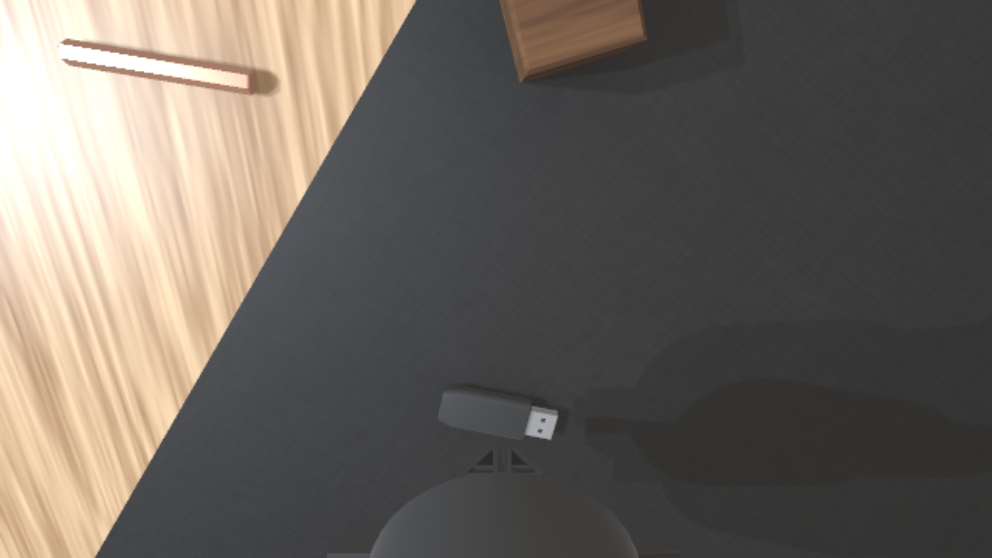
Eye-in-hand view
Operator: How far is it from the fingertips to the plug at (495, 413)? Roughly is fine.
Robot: ~27mm
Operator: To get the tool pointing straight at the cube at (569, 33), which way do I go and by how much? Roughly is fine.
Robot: right 18mm, up 144mm
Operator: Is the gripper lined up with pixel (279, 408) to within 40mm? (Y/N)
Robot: N
